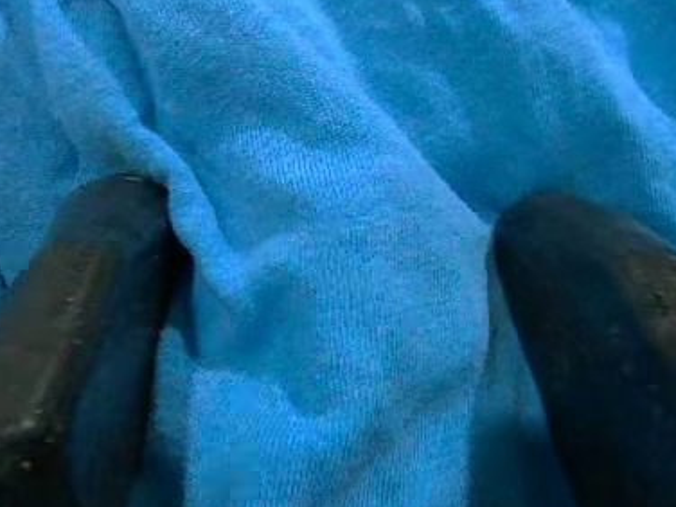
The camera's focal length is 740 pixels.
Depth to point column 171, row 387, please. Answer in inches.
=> 3.3
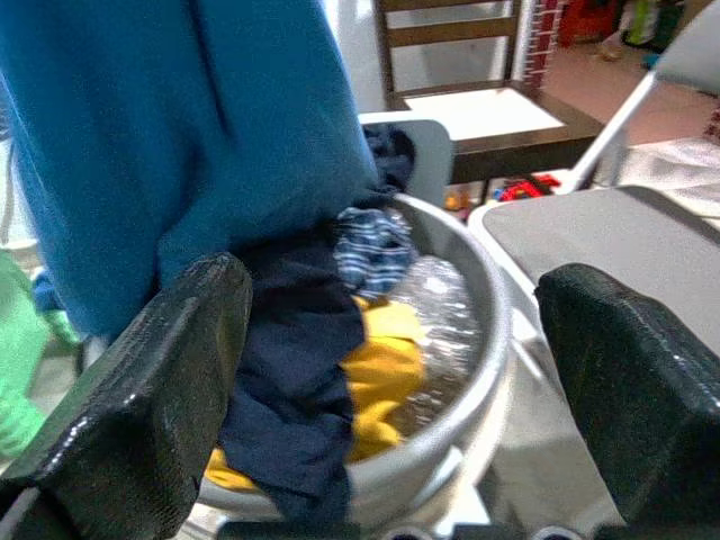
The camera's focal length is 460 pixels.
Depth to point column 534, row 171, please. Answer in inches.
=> 37.9
